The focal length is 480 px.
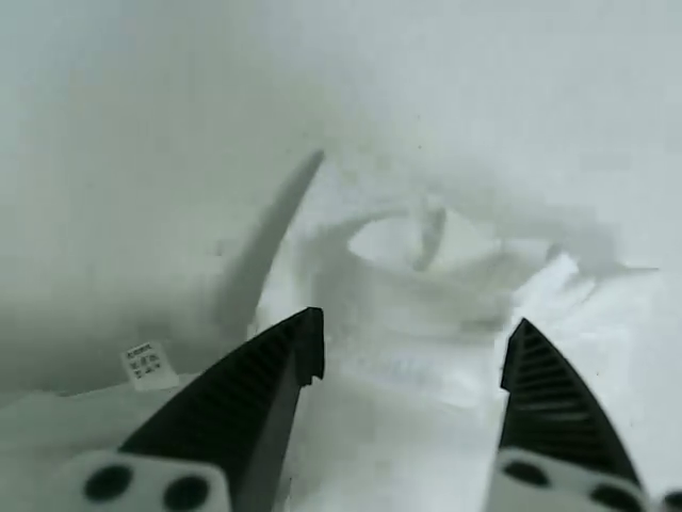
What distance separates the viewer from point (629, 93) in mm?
177

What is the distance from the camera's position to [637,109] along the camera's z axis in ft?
0.582

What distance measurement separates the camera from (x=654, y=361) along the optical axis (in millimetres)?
178

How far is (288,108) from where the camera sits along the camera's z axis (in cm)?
17.6

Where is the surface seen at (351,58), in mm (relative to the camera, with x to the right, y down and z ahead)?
(0, -73, 176)

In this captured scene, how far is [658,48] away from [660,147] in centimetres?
3.7

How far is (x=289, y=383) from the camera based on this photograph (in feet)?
0.363

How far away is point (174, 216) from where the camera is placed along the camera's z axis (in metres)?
0.176

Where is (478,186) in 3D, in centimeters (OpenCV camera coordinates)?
(4.7, -2.6, 17.7)

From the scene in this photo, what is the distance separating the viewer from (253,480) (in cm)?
8.4

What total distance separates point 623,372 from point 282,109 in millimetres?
159

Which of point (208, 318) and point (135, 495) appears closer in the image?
point (135, 495)

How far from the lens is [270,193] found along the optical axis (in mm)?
176

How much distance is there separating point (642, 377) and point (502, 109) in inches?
4.39

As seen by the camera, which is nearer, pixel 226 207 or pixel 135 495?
pixel 135 495

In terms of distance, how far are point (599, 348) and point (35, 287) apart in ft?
0.682

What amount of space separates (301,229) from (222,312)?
0.042m

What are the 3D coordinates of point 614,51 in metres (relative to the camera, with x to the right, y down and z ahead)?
(0.097, -0.075, 0.177)

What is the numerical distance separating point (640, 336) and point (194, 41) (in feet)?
0.645

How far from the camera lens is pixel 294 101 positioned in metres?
0.176
